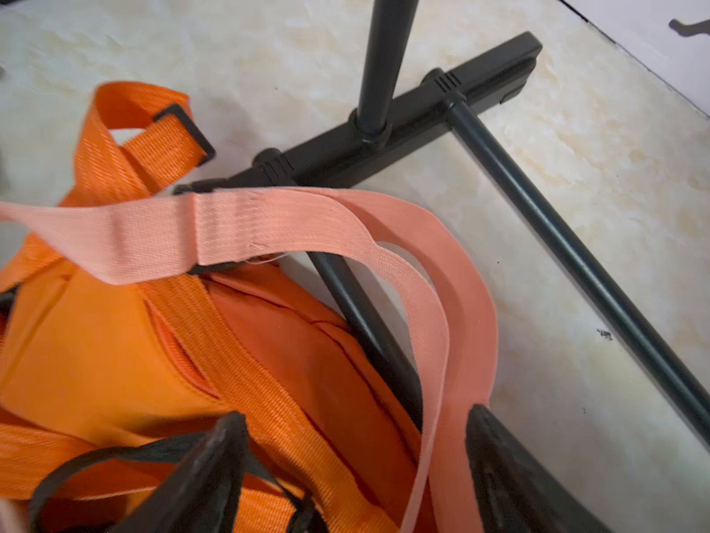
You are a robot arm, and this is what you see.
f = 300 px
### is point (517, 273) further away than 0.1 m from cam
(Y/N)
Y

